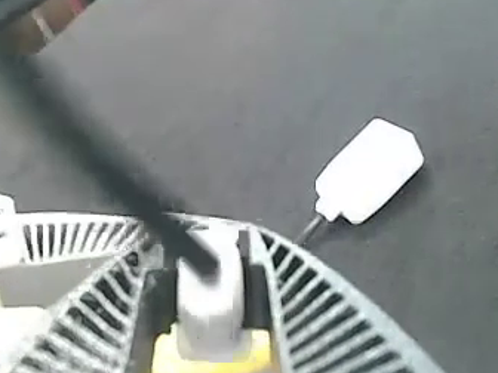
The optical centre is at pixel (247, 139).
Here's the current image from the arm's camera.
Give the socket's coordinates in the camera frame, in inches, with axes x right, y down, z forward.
[2.3, 0.5, 12.5]
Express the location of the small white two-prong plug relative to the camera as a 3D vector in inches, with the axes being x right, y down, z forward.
[-0.2, 1.0, 4.5]
